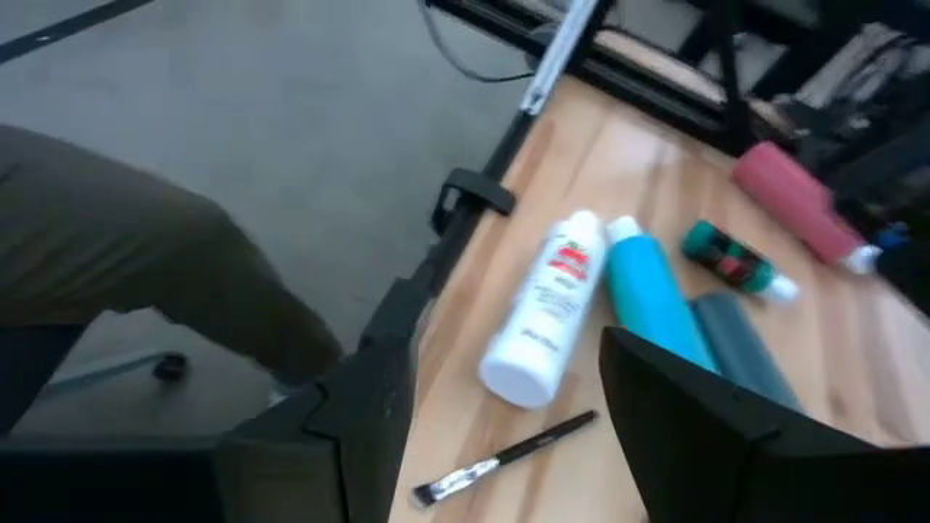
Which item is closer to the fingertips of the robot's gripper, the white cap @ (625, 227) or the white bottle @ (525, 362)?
The white bottle

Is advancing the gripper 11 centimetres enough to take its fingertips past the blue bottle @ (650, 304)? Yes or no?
No

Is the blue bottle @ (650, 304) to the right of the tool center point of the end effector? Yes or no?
Yes

